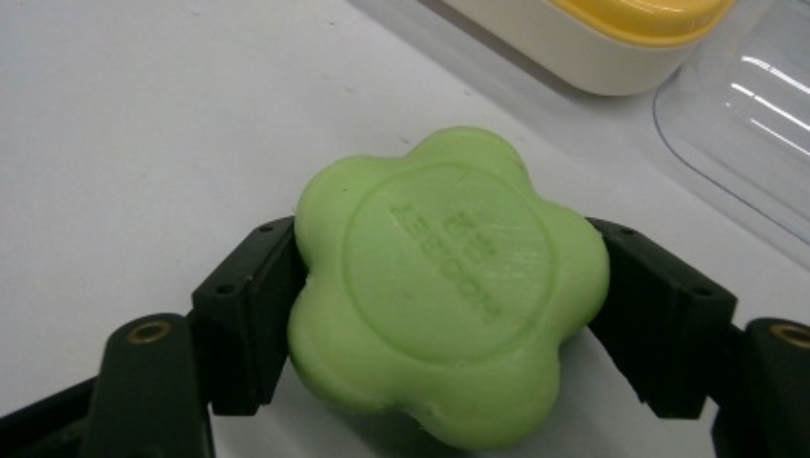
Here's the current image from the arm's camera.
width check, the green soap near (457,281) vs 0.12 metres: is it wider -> no
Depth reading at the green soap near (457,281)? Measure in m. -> 0.062 metres
